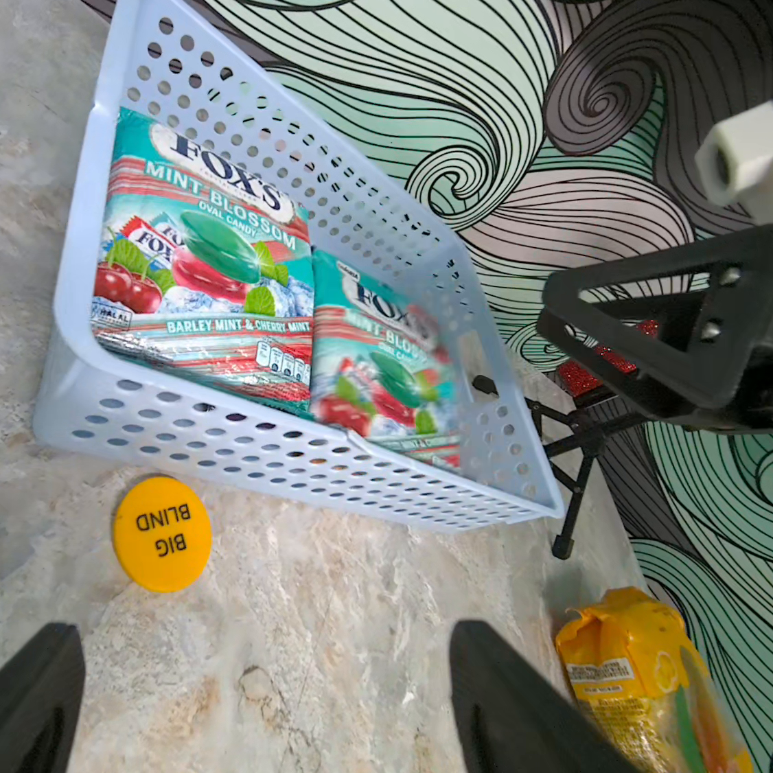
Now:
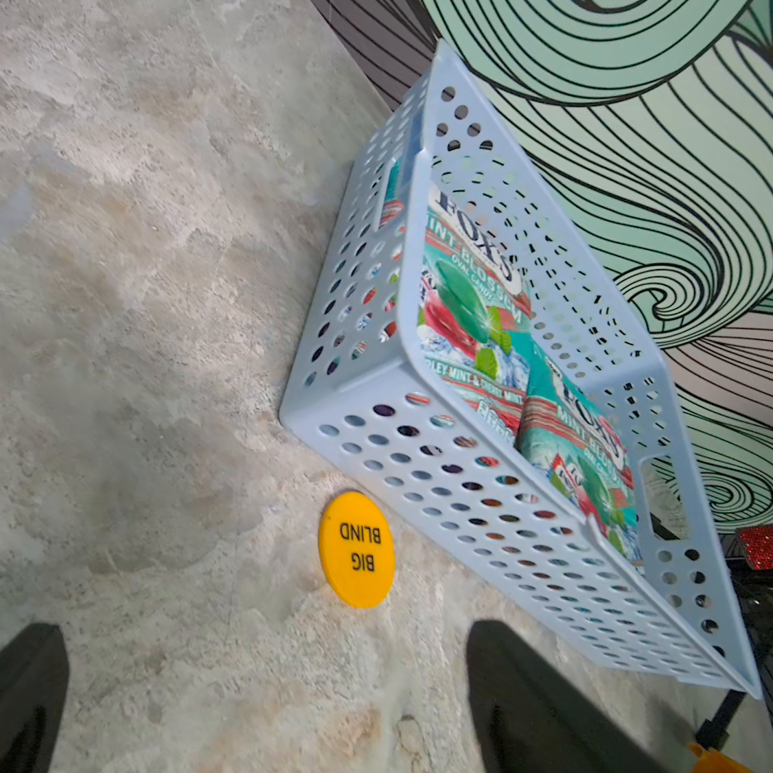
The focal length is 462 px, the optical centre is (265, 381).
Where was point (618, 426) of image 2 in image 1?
[431, 309]
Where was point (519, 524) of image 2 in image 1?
[307, 455]
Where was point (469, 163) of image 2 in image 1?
[212, 97]
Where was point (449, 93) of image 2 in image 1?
[168, 24]
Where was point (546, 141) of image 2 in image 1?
[308, 49]
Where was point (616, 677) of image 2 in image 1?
[471, 535]
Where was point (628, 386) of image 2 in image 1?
[434, 272]
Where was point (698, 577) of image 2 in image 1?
[510, 430]
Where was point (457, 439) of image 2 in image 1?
[196, 407]
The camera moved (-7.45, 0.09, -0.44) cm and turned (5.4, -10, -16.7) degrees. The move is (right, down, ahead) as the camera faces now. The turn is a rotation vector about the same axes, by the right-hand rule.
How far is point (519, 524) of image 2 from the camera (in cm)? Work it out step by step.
In image 1: (307, 455)
Lens distortion: small, but non-square pixels can throw off triangulation
Estimated depth ~ 21.4 cm
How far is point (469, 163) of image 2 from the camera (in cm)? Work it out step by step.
In image 1: (212, 97)
Lens distortion: small, but non-square pixels can throw off triangulation
Estimated depth ~ 33.9 cm
